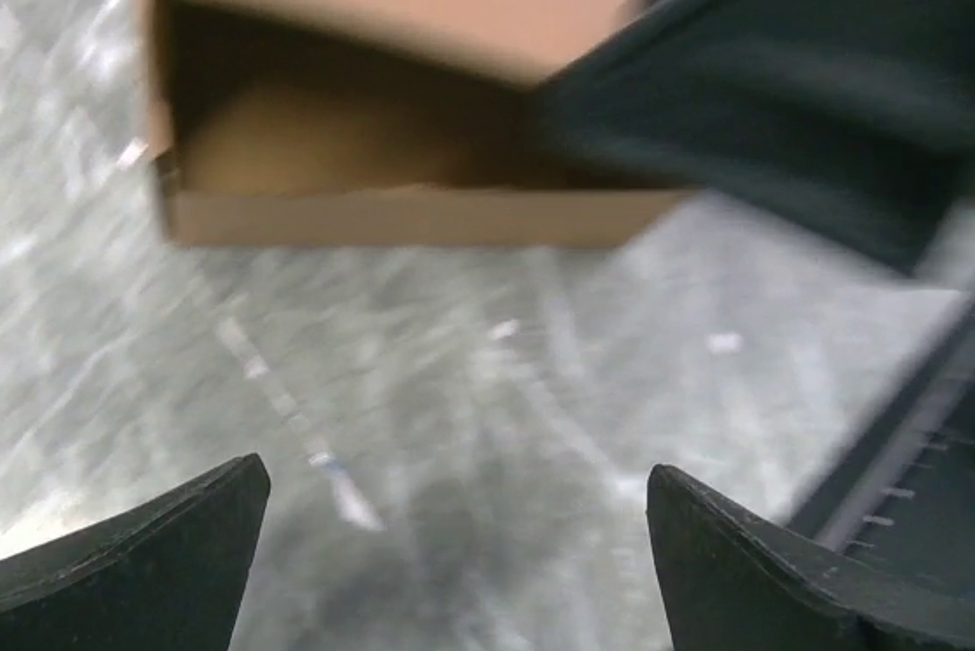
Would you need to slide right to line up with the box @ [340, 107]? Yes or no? No
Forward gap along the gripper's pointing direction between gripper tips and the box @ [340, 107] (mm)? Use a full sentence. Ignoring sideways offset, the box @ [340, 107] is ahead of the fingertips along the tool axis by 167 mm.
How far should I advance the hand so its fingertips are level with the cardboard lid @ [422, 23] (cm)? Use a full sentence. To be level with the cardboard lid @ [422, 23], the gripper must still advance 5.4 cm.
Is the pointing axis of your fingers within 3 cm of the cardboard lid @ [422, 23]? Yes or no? No
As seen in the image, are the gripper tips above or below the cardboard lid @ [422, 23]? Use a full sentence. The gripper tips appear below the cardboard lid @ [422, 23] in the image.
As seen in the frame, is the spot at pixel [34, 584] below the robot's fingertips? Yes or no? Yes.
